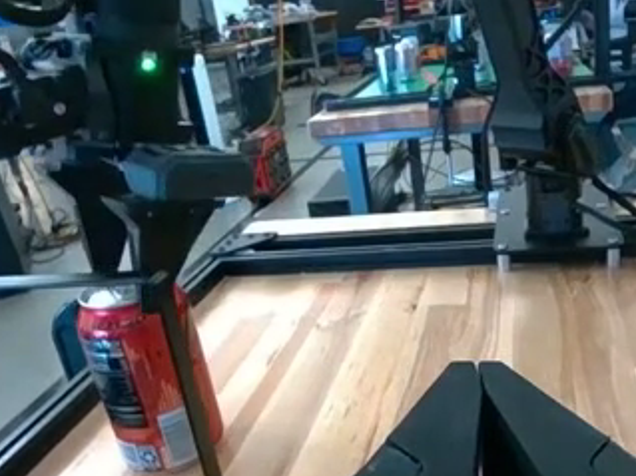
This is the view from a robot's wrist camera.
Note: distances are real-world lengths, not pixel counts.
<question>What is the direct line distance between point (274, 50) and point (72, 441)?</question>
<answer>roughly 4.623 m</answer>
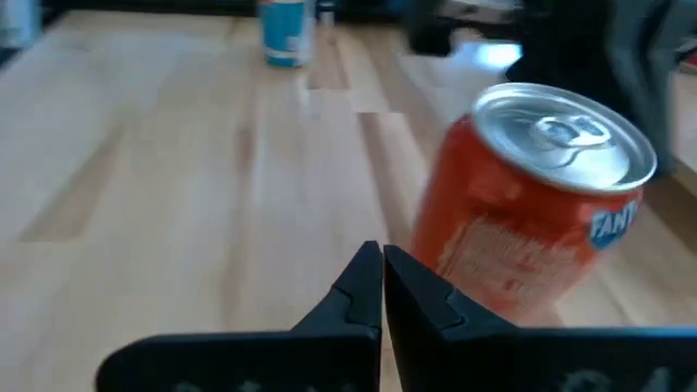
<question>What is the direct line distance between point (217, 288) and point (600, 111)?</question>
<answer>roughly 0.197 m</answer>
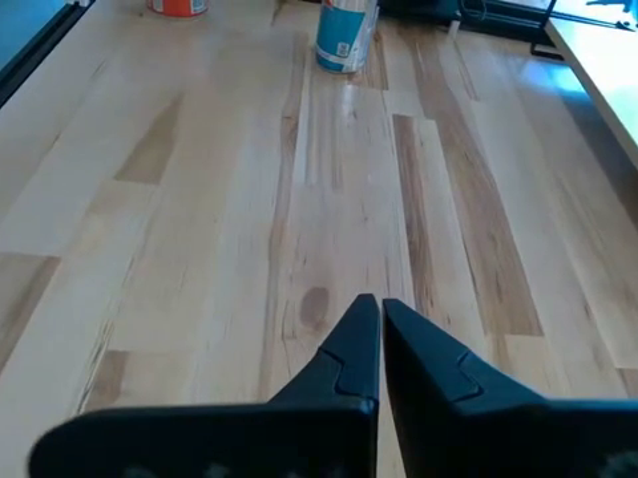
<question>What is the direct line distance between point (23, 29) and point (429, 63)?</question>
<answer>roughly 0.410 m</answer>
